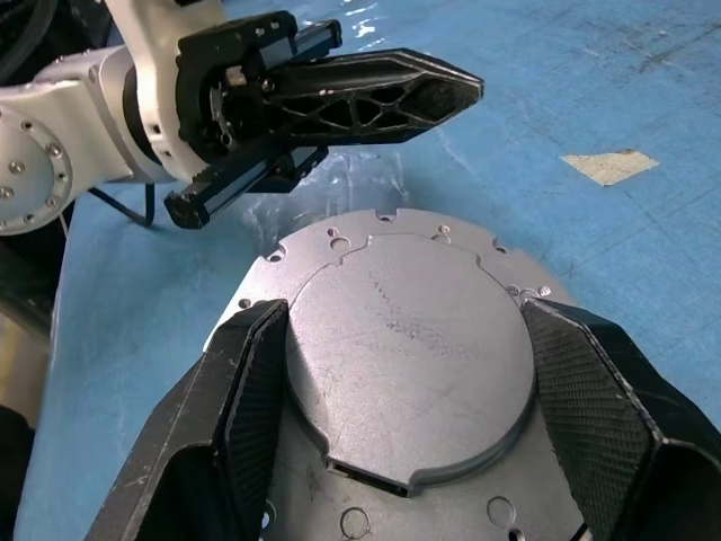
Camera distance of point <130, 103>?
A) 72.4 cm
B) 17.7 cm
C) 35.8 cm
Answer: B
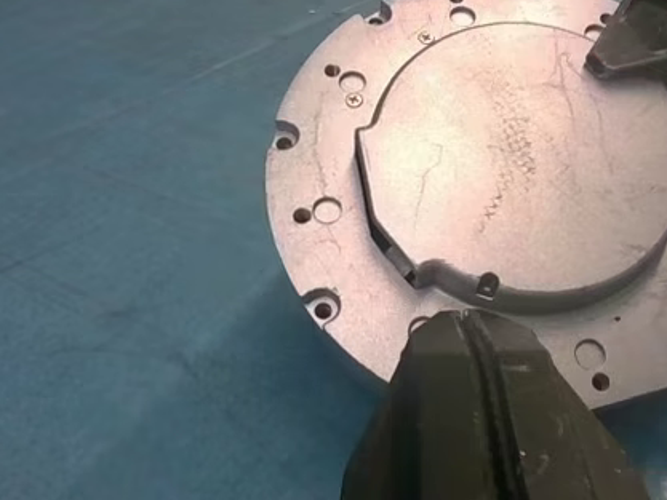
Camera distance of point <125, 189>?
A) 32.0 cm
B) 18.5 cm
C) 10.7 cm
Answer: B
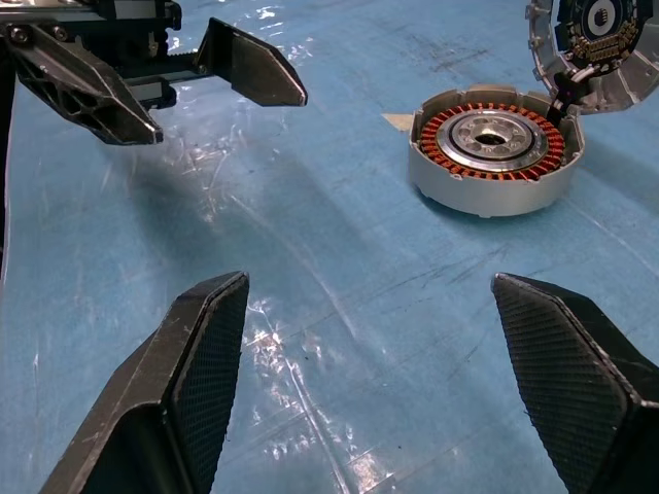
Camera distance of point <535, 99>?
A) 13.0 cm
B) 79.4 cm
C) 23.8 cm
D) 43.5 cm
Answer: C
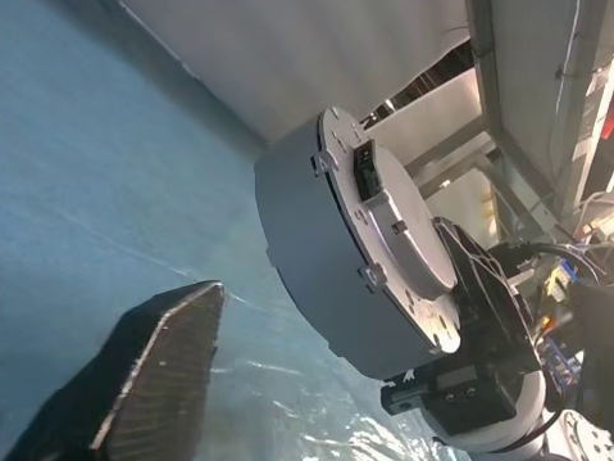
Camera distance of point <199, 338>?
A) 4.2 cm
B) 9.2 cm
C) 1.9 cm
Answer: B
